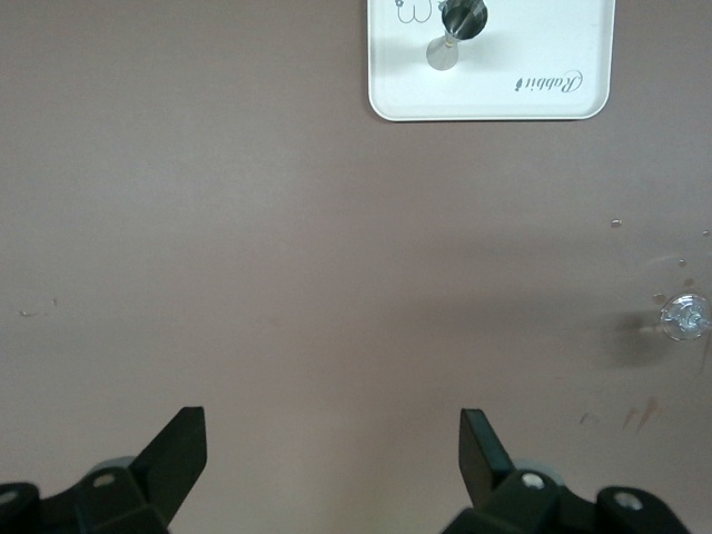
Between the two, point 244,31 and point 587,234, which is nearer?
point 244,31

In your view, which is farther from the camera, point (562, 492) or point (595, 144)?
point (595, 144)

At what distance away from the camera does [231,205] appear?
574 millimetres

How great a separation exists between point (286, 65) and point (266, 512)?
63.5 cm

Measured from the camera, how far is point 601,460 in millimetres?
637

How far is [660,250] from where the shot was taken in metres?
0.590

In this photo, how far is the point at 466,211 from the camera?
1.899 feet

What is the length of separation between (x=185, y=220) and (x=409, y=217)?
0.301m

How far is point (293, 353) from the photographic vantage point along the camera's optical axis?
606 millimetres

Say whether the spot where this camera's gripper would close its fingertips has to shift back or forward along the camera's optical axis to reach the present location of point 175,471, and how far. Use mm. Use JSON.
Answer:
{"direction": "back", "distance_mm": 36}

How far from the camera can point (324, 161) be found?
1.858ft

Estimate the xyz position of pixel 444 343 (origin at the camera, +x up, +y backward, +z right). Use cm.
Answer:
(-10.0, -60.7, 11.9)

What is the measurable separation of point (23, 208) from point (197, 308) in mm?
264

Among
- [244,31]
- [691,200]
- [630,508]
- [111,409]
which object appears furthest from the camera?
[111,409]

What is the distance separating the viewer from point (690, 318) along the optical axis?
0.605 meters

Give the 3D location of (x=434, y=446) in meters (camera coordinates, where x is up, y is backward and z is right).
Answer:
(-0.257, -0.631, 0.110)

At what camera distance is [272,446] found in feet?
2.060

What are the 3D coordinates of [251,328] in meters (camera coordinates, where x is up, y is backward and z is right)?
(-0.079, -0.601, -0.150)

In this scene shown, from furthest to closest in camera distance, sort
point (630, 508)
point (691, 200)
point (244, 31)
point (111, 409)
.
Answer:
point (111, 409)
point (691, 200)
point (244, 31)
point (630, 508)

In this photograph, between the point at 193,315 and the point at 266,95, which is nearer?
the point at 266,95

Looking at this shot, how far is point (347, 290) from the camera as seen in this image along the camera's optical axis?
0.594m

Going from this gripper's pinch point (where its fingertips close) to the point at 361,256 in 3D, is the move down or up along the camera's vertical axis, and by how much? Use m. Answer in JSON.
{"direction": "up", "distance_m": 0.083}

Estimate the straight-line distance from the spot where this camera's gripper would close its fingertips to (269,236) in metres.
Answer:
0.445

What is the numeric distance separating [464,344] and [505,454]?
1.656ft

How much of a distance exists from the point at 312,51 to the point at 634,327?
0.580 m

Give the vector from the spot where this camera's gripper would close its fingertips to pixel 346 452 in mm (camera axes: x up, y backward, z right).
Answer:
(-202, -466, -9)

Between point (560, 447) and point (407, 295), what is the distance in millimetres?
327
